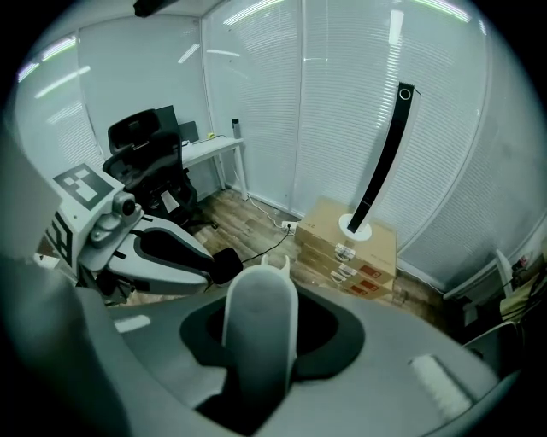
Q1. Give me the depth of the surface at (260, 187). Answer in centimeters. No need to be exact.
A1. 150

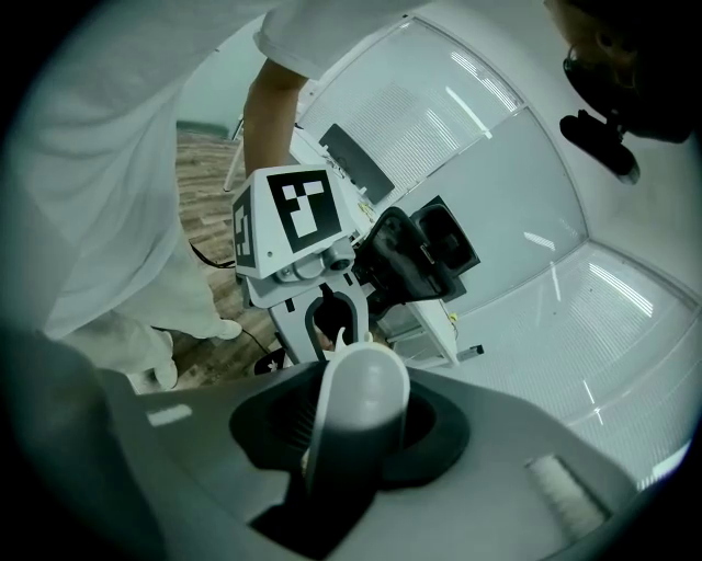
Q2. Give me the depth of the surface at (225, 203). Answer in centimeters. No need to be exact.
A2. 114

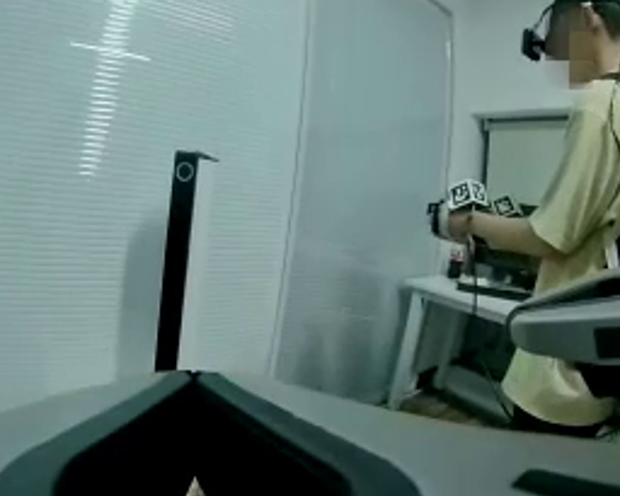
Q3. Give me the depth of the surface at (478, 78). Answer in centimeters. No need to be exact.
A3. 225

